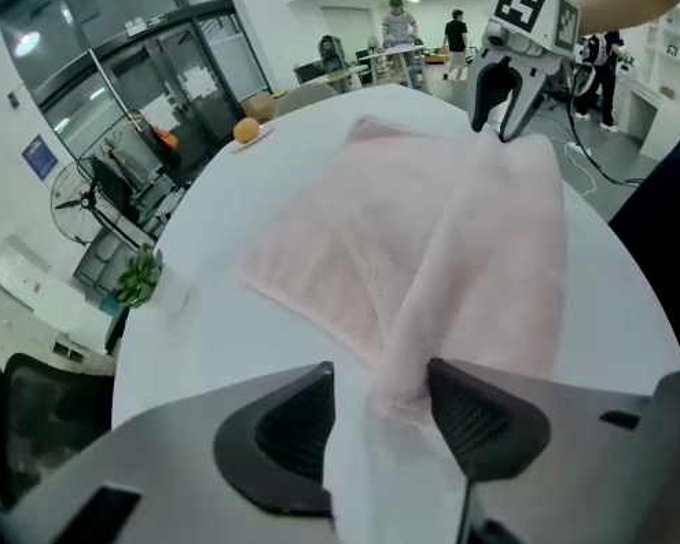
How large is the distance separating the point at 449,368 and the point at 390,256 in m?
0.113

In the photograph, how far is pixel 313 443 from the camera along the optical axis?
0.079 meters

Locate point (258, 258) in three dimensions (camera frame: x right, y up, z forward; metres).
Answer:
(-0.091, 0.014, 0.231)

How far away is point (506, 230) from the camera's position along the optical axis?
0.435 ft

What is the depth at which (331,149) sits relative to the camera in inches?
12.78

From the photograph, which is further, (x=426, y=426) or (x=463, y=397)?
(x=426, y=426)

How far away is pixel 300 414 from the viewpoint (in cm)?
7.1

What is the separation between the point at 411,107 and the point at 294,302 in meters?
0.441

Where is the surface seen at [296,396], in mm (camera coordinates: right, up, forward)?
(-17, -44, 68)

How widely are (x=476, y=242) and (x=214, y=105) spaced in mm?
4317

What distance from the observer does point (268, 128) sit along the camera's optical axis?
542 mm

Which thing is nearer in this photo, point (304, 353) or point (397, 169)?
point (304, 353)

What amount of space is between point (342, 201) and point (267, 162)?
25.3 cm

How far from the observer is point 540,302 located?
0.109m

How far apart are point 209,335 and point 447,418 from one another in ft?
0.724

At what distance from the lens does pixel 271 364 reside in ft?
0.524

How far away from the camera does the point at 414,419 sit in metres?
0.109

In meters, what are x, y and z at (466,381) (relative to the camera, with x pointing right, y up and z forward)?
(0.043, -0.040, 0.060)

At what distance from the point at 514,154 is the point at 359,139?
242 mm

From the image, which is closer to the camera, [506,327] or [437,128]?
[506,327]

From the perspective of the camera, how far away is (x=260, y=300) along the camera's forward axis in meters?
0.199

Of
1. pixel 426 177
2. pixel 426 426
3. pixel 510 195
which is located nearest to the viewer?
pixel 426 426

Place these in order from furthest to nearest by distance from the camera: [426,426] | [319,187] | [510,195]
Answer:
[319,187], [510,195], [426,426]
